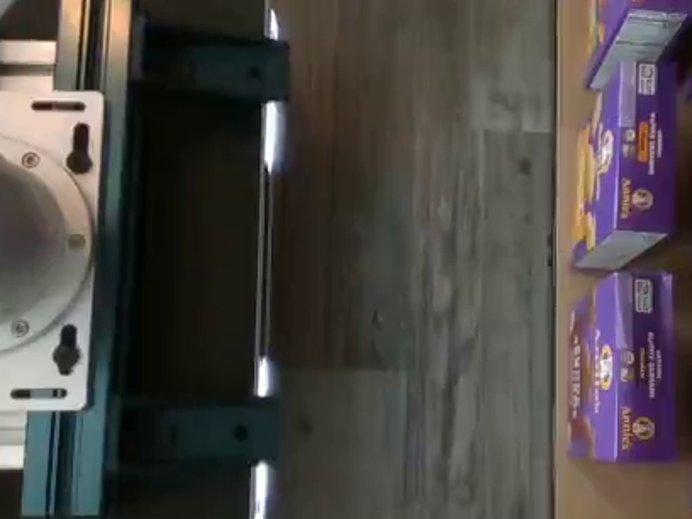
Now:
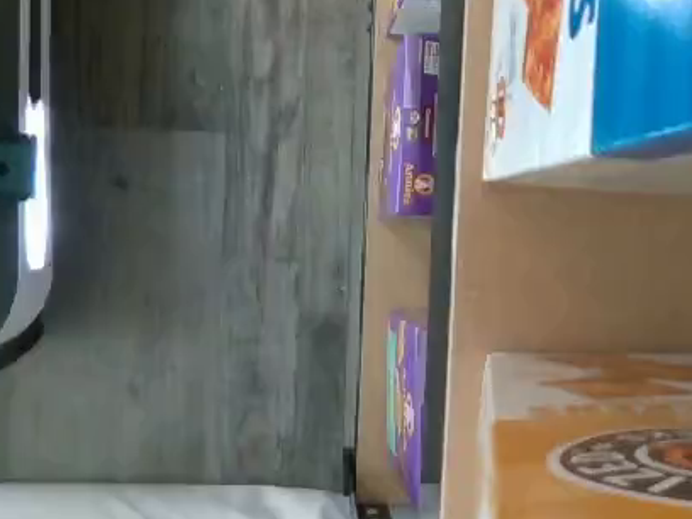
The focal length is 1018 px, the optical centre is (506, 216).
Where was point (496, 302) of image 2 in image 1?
out of view
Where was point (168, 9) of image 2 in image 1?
[352, 250]
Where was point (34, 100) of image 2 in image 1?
[262, 359]
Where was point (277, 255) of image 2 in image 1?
[458, 496]
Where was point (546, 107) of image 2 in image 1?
out of view
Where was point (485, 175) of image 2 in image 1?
out of view
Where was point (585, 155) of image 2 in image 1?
out of view
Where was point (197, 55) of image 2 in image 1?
[379, 293]
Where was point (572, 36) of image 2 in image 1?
out of view
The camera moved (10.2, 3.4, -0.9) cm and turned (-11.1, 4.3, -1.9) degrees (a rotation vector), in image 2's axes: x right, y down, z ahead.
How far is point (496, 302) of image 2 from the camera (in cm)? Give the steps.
Match in image 1: out of view, so can't triangulate
Depth by eye ≈ 32.3 cm
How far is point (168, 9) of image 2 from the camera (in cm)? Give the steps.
Match in image 1: (352, 250)
Lens distortion: small
Corrected for the turn = (352, 250) rotated by (11.1, -4.3, 1.9) degrees = (272, 44)
Shift in x = 272 − 168 = 104 px
Pixels from centre = 272 − 506 = -234 px
Depth = (focal length × move right − pixels from centre × move ahead) ÷ shift = (1018 × 10.2 − (-234) × (-0.9)) ÷ 104 = (10383.6 − 210.6) ÷ 104 = 10173 ÷ 104 = 97.8 cm
